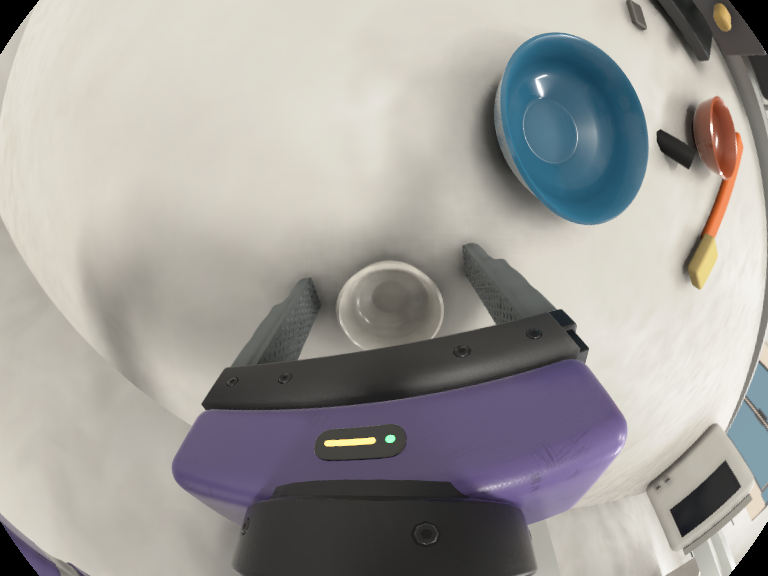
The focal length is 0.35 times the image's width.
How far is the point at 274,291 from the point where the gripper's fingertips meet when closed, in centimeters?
8.6

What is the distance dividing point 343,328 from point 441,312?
61 mm

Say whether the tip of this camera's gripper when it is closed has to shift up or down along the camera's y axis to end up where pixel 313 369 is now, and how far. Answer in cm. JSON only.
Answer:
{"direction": "down", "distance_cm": 3.1}

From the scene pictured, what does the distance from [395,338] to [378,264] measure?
0.060 metres

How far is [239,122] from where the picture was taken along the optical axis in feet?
0.457

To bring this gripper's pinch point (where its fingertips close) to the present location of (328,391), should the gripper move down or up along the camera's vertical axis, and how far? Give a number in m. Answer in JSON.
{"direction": "down", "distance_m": 0.034}

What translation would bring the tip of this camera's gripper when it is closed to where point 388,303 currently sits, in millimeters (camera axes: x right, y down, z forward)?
(0, 19, 1)

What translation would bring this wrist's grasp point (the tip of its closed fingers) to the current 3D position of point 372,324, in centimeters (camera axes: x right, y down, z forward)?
(-1.1, 3.3, 0.3)

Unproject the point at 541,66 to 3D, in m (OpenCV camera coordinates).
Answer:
(0.094, -0.132, 0.103)

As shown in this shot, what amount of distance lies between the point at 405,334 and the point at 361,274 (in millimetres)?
59

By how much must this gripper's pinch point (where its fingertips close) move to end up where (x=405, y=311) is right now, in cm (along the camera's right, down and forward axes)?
(1.2, 2.4, 0.2)

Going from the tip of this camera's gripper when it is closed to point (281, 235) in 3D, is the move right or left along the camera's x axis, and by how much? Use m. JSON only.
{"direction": "left", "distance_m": 0.073}

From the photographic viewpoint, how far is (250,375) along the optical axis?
77 mm

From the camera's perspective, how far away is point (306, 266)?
0.183 m

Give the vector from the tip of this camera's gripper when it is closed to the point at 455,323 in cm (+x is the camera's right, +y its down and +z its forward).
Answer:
(5.2, 3.5, 1.5)

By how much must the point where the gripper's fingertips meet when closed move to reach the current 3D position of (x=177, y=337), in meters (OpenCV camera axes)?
(-0.214, 0.058, 0.032)

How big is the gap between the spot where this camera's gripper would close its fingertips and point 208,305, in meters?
0.157

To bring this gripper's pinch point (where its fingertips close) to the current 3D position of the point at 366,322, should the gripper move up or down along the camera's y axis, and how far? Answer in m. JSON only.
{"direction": "down", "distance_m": 0.032}

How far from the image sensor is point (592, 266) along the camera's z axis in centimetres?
17.7

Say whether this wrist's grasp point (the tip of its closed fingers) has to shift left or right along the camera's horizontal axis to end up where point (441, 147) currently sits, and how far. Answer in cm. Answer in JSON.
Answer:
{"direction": "right", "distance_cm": 3.2}
